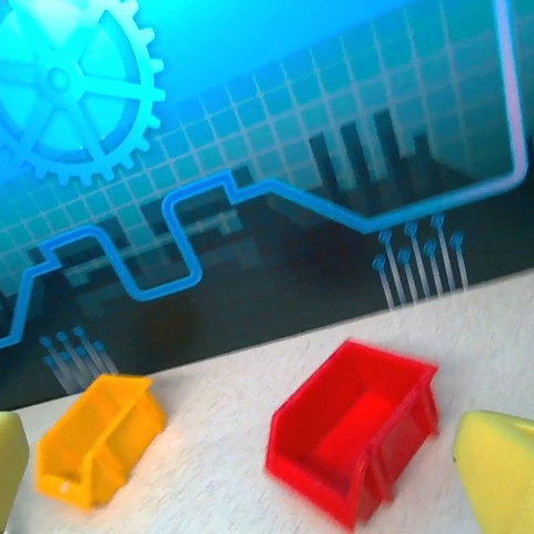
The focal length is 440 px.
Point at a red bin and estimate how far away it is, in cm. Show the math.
Pixel: (347, 433)
Edges: (305, 496), (404, 357)
Apparent size = √((404 − 305)² + (496 − 357)²) = 171 px
Physical size ≈ 18.1 cm
Distance from the camera = focal length × physical size / apparent size = 440 × 18.1 / 171 = 46.6 cm
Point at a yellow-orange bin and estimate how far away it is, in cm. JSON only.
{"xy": [112, 433], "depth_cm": 57.4}
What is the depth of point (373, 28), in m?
0.512
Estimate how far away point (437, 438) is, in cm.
46.4
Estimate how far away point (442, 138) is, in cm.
56.0
